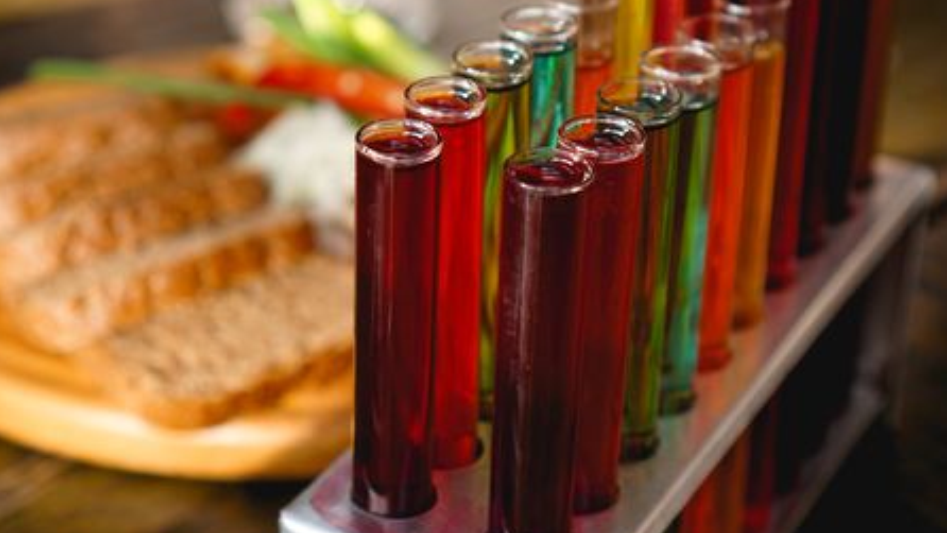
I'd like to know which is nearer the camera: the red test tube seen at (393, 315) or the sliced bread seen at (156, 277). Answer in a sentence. Out of the red test tube seen at (393, 315) and the sliced bread seen at (156, 277), closest to the camera is the red test tube.
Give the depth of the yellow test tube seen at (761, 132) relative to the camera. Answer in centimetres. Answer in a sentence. The estimated depth of the yellow test tube seen at (761, 132) from the camera is 60.0 cm.
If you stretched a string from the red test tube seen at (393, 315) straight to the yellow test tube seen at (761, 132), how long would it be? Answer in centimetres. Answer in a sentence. The direct distance between the red test tube seen at (393, 315) and the yellow test tube seen at (761, 132) works out to 12.3 cm.
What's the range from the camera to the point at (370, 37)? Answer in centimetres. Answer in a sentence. The point at (370, 37) sits 92.8 cm from the camera.
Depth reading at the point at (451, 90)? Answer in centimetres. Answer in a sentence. The point at (451, 90) sits 54.7 cm from the camera.
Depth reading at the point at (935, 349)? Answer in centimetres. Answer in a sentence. From the lens, the point at (935, 349) is about 75.7 cm away.
